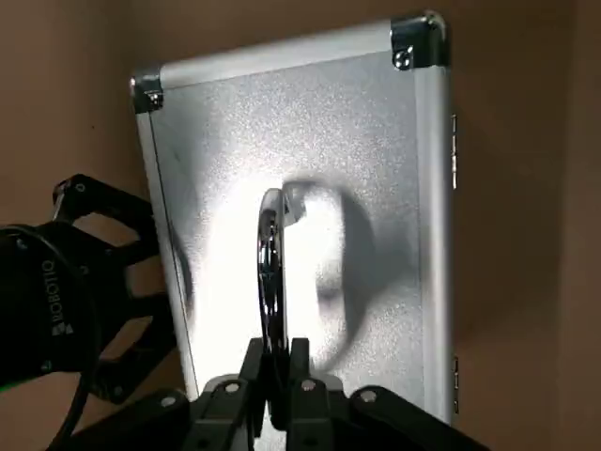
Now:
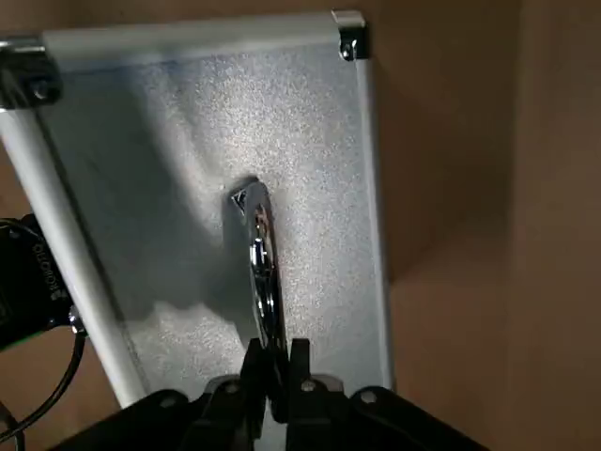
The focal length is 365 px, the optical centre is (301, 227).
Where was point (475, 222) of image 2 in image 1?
[552, 281]
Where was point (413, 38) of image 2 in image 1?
[493, 76]
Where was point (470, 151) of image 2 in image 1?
[550, 201]
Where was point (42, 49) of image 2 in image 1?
moved
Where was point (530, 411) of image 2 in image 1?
out of view
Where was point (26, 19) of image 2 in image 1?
[70, 36]
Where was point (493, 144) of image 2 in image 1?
[578, 194]
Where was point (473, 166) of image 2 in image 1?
[553, 218]
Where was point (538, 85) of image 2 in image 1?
out of view
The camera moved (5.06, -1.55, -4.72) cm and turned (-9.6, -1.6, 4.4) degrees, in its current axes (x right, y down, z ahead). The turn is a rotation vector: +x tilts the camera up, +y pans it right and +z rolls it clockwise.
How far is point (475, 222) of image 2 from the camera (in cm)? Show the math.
Match in image 1: (552, 281)
Lens distortion: small
Corrected for the turn = (552, 281) rotated by (9.6, 1.6, -4.4) degrees = (567, 200)
Parallax in x = 567 − 475 = 92 px
Pixels from centre = 567 − 301 = 266 px
Depth = (focal length × move right − pixels from centre × move ahead) ÷ parallax = (365 × 5.06 − 266 × (-4.72)) ÷ 92 = (1846.9 − (-1255.52)) ÷ 92 = 3102.42 ÷ 92 = 33.7 cm
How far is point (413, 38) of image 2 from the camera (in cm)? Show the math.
Match in image 1: (493, 76)
Lens distortion: small
Corrected for the turn = (493, 76) rotated by (9.6, 1.6, -4.4) degrees = (509, -22)
Parallax in x = 509 − 413 = 96 px
Pixels from centre = 509 − 301 = 208 px
Depth = (focal length × move right − pixels from centre × move ahead) ÷ parallax = (365 × 5.06 − 208 × (-4.72)) ÷ 96 = (1846.9 − (-981.76)) ÷ 96 = 2828.66 ÷ 96 = 29.5 cm
